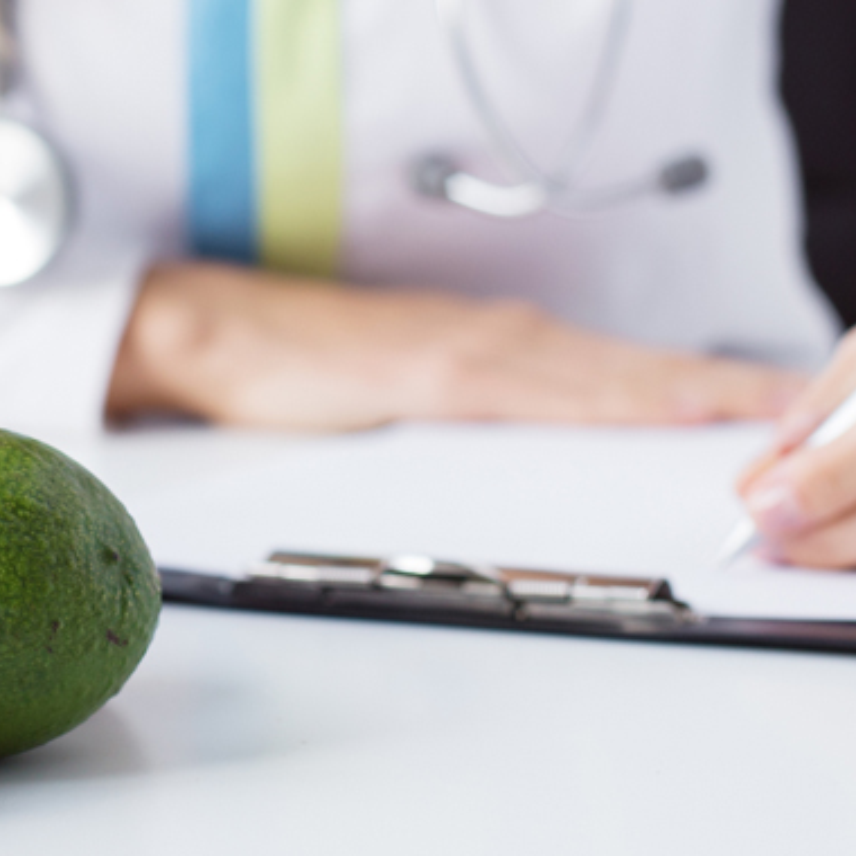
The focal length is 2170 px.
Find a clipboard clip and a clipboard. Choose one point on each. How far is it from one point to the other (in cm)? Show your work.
Clipboard clip: at (460, 589), depth ≈ 48.5 cm
Clipboard: at (591, 600), depth ≈ 47.3 cm
Difference in the image plane ≈ 2.9 cm
Depth difference = 48.5 - 47.3 = 1.2 cm
Total distance = sqrt(difference in the image plane^2 + depth difference^2) = sqrt(2.9^2 + 1.2^2) = 3.1 cm
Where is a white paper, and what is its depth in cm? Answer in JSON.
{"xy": [539, 514], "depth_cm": 59.3}
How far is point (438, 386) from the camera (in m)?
0.85
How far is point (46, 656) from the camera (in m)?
0.34
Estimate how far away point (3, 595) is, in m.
0.34
